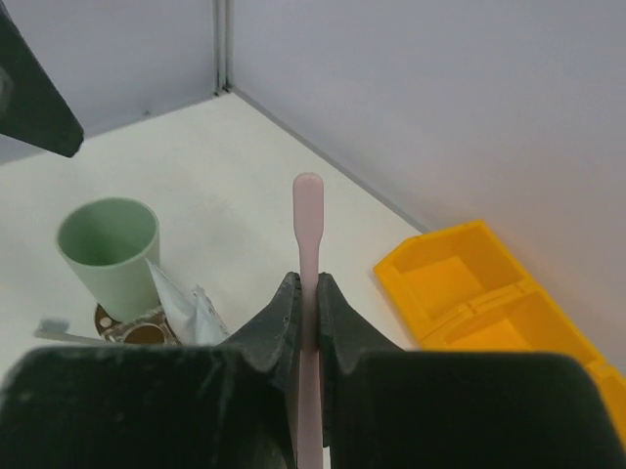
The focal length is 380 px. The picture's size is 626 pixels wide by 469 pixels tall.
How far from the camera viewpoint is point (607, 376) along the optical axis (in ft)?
1.441

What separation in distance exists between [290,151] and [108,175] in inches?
12.53

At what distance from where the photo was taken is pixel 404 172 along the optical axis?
65.1cm

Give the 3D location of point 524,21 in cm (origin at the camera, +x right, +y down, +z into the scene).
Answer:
(24.4, -24.9, 43.6)

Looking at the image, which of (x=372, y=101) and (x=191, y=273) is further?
(x=372, y=101)

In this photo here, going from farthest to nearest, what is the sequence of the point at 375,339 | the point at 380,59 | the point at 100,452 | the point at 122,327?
the point at 380,59 > the point at 122,327 > the point at 375,339 > the point at 100,452

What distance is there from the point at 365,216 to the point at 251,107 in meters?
0.362

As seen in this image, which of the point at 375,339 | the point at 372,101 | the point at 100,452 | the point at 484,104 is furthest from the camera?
the point at 372,101

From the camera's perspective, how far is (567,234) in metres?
0.511

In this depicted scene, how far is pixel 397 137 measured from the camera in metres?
0.629

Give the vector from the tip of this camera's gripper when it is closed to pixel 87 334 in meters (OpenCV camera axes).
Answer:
(-0.263, 0.096, 0.290)

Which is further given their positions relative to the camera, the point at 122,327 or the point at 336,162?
the point at 336,162

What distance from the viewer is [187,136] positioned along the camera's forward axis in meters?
0.709

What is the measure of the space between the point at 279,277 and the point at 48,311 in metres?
0.284

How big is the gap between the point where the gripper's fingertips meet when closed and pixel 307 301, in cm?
2.3

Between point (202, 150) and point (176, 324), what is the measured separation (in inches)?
17.24

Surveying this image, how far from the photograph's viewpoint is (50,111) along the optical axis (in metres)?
0.176

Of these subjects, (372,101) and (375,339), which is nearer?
(375,339)

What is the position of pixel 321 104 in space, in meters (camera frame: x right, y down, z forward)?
(0.013, -0.250, 0.711)

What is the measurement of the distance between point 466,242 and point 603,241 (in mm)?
172

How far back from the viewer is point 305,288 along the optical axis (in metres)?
0.128

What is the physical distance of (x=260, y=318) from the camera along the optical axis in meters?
0.097

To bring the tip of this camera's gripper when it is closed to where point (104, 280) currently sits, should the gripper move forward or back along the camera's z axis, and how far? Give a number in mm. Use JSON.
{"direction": "forward", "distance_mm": 189}

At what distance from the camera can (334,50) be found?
0.635 meters

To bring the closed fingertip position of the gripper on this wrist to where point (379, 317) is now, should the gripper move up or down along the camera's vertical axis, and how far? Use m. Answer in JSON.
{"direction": "down", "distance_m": 0.092}

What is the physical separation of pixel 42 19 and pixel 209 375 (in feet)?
2.490

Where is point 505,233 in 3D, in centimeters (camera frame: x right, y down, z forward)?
(28.9, -0.6, 57.3)
